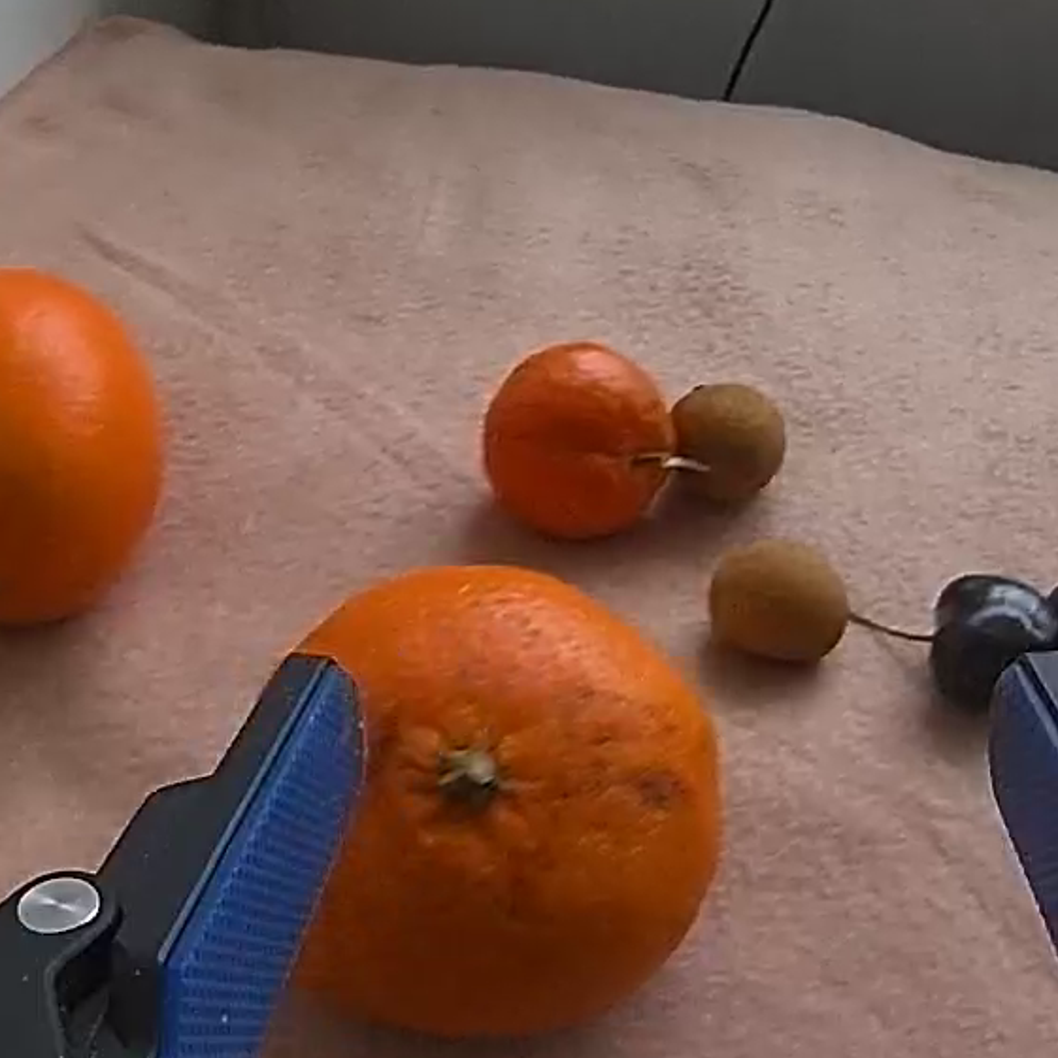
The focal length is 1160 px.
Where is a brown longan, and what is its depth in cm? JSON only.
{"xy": [730, 440], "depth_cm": 25.2}
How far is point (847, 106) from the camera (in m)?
0.552
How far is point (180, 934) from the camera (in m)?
0.072
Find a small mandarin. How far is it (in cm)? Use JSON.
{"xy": [579, 440], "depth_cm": 23.2}
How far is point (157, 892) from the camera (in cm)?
7.6
